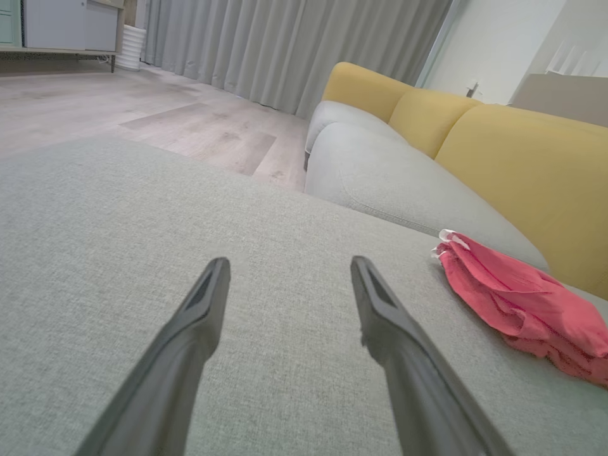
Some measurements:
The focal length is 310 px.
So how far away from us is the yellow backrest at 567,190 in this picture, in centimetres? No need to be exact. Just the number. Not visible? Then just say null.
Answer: 83
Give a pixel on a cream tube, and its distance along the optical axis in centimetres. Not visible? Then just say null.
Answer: null
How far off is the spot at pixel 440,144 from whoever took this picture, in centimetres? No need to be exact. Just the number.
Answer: 169
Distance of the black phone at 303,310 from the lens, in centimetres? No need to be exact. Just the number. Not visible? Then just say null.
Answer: null
